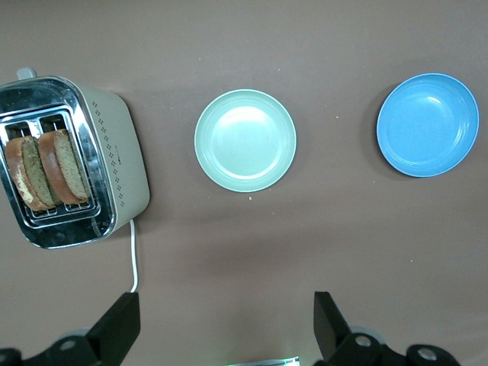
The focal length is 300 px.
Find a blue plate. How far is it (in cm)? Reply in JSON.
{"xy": [428, 125], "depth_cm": 58.3}
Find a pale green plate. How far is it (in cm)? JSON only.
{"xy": [245, 141], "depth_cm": 59.0}
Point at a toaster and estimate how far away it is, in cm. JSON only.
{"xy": [123, 157], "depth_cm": 50.1}
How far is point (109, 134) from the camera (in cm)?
46.8
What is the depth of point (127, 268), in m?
0.648
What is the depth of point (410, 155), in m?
0.592
